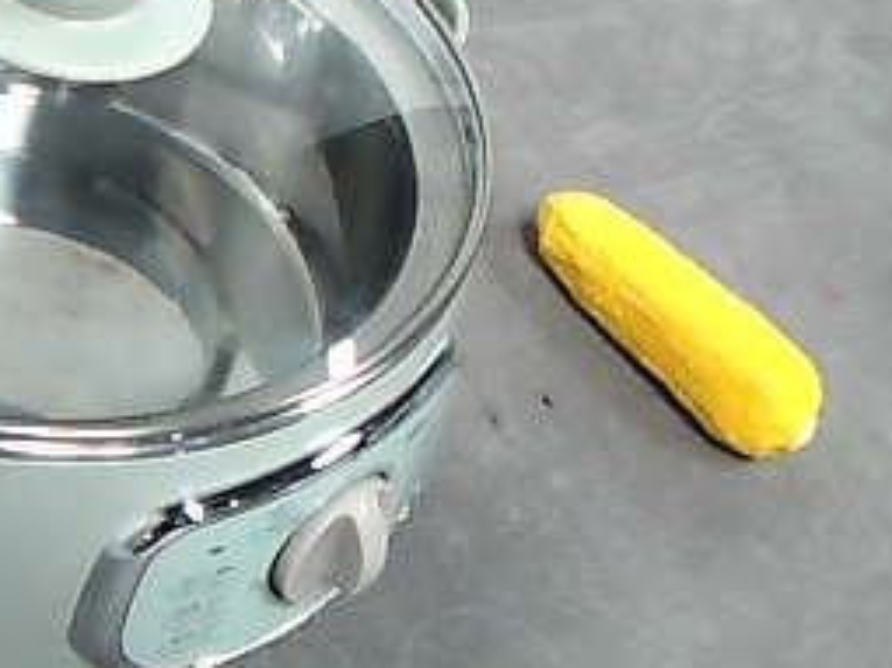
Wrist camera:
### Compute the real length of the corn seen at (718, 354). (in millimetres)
roughly 136 mm

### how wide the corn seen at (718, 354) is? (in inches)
roughly 1.6 in

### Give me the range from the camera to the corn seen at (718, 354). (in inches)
roughly 22.4 in

